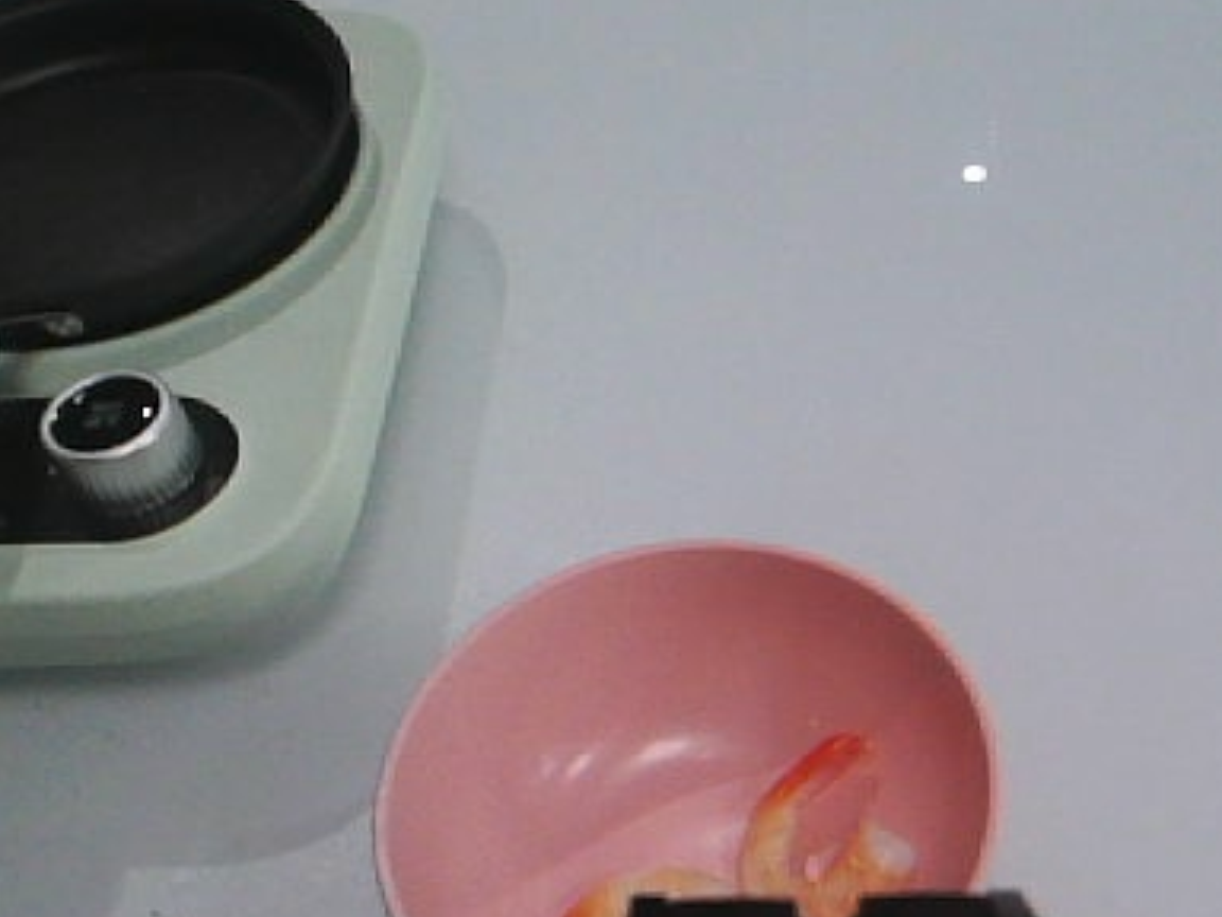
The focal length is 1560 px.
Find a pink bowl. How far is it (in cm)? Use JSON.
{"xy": [599, 737], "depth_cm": 39.4}
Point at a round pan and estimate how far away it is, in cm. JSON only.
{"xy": [77, 157], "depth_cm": 49.3}
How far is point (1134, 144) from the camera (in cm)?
56.6
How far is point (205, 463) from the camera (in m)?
0.40
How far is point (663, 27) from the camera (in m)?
0.63
